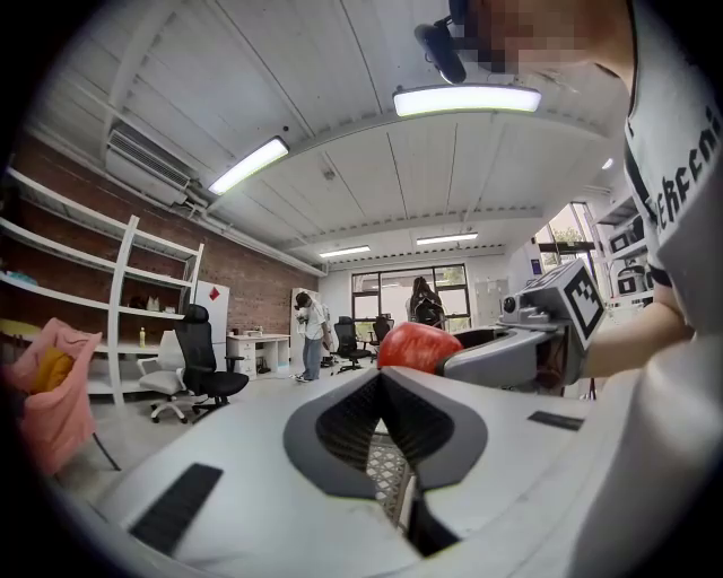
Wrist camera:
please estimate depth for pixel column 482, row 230 I'd say 301 cm.
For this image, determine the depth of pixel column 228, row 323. Depth: 222 cm.
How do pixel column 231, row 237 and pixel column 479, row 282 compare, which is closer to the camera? Pixel column 231, row 237 is nearer.
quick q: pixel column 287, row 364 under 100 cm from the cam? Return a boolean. false
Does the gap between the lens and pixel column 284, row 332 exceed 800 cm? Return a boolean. false
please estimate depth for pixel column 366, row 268 The camera is 438 cm from pixel column 366, row 268.
